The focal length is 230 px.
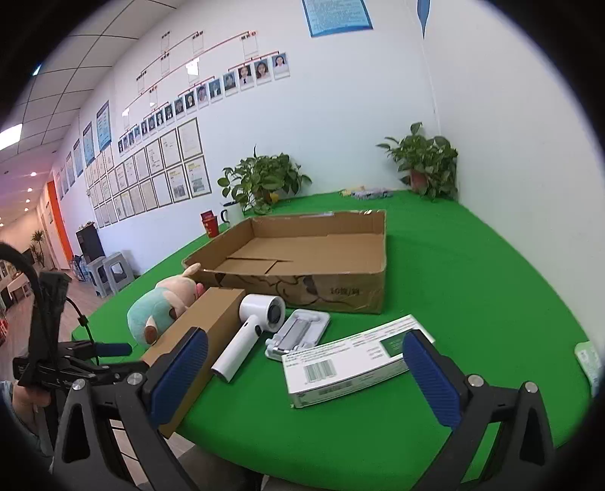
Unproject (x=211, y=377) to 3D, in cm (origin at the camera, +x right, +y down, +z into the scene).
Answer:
(-11.4, 14.9, 24.6)

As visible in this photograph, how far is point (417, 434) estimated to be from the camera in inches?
5.67

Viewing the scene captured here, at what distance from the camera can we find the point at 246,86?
109.0cm

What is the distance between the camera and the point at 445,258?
15.70 inches

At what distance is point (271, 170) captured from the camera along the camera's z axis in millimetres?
1059

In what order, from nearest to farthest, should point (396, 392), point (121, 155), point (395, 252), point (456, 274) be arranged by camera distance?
point (396, 392) < point (456, 274) < point (395, 252) < point (121, 155)

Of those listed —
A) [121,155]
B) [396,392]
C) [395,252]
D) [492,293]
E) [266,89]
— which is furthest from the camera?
[121,155]

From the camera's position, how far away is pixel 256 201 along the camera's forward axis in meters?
1.118

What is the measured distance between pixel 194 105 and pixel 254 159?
736 millimetres

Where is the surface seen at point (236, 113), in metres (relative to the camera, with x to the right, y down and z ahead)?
(-0.420, -0.909, 1.196)

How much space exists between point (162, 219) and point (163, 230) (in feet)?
0.328

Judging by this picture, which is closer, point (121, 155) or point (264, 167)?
point (264, 167)

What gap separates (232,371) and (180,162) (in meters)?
1.717

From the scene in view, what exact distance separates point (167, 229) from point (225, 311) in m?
1.830

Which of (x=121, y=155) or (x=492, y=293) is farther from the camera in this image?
(x=121, y=155)

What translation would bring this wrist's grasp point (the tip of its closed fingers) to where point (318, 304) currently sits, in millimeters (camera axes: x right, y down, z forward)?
(22, 31, 201)

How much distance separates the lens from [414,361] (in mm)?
88

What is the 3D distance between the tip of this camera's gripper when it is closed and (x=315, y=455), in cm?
13.7

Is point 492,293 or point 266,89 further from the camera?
point 266,89

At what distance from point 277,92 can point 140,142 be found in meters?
1.325

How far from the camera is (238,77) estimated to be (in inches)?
42.06

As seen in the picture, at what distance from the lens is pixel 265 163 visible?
108.9cm

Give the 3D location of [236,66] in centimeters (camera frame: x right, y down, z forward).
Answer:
(-41.8, -121.1, 103.0)

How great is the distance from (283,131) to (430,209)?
36.03 inches

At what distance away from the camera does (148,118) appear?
132.8 centimetres

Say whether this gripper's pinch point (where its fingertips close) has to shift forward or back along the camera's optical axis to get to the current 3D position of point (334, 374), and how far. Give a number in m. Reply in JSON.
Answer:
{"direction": "forward", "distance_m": 0.071}

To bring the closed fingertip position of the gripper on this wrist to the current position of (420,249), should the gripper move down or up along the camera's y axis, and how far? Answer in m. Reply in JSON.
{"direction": "up", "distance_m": 0.057}
